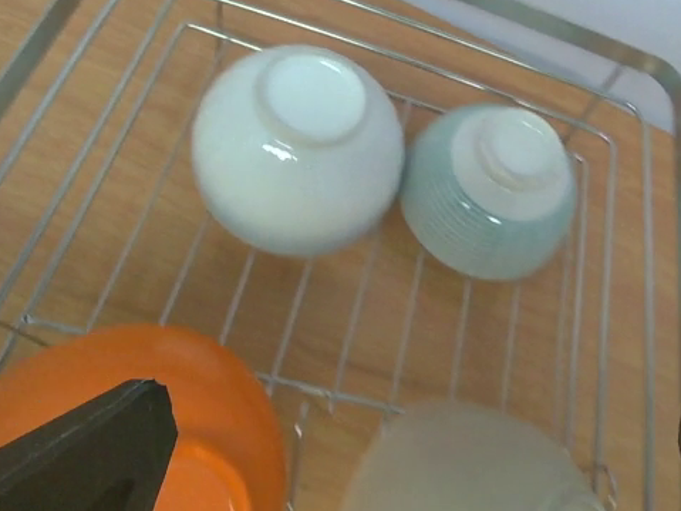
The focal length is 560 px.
Input: fingers -> the orange bowl at (221,501): lateral, vertical, depth in millimetres? Positive means left and up and forward.
Output: [63, -79, 42]
Input: Would you say the rack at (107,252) is left or right of the gripper?
Output: left
Input: Under 85 mm from my fingertips to the white bowl at (296,135)?
Output: no
Input: How far in the gripper's pointing direction does the rack lie beyond the fingertips in millimetres?
Output: 191
